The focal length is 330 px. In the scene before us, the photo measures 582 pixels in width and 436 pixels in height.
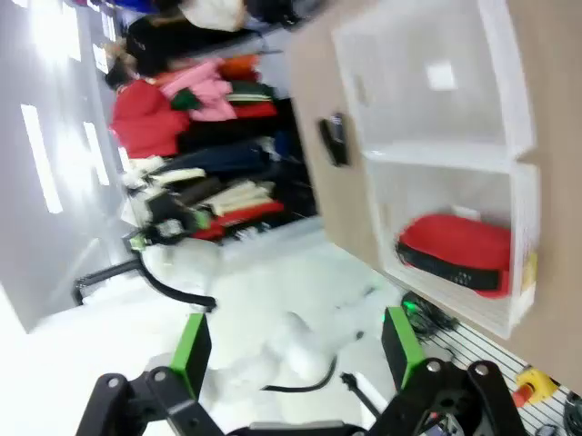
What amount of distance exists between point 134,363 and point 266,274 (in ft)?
3.298

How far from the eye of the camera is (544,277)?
329 millimetres

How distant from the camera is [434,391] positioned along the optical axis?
8.5cm

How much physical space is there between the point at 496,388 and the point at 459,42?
1.353 feet

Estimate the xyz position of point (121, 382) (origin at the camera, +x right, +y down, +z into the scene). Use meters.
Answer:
(-0.054, 0.051, 0.086)

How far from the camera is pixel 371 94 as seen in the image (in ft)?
1.648

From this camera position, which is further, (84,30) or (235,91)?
(84,30)

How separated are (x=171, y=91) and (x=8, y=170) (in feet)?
4.969

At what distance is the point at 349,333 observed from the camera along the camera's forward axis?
2.991ft

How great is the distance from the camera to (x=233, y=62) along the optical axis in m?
1.692

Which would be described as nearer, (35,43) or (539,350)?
(539,350)

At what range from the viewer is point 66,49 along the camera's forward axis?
10.884 feet

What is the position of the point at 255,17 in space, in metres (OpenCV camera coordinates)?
(-0.220, -1.273, 1.750)

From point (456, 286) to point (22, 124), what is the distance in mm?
3170

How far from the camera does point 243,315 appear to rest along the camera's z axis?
2.001 m

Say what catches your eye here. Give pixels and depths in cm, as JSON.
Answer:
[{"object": "stapler", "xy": [334, 138], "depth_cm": 70.2}, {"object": "pouch", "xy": [455, 250], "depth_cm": 38.6}]

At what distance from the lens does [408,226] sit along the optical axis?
1.613 ft
